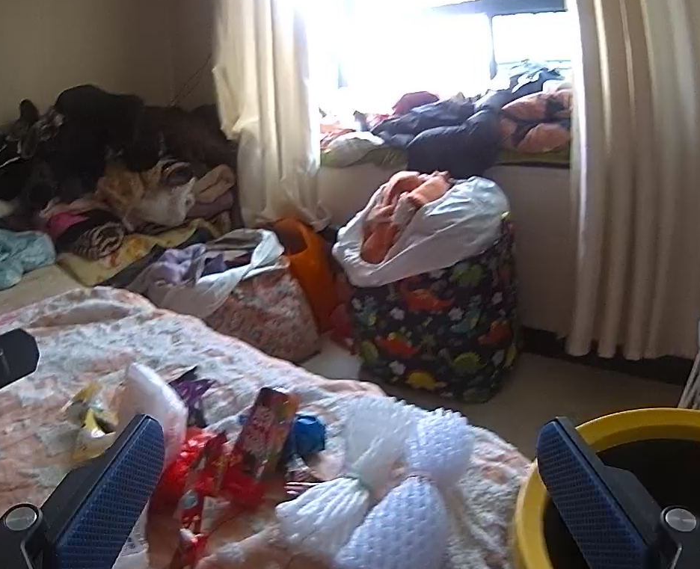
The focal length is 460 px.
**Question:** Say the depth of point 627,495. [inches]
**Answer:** 2.8 in.

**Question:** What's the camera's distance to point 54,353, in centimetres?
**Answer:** 55.5 cm.

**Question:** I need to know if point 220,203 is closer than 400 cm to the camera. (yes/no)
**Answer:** Yes.

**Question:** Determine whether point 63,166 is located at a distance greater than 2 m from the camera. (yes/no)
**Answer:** No.

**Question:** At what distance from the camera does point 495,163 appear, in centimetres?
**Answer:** 140.8 cm.

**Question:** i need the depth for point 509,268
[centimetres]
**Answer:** 126.3 cm.

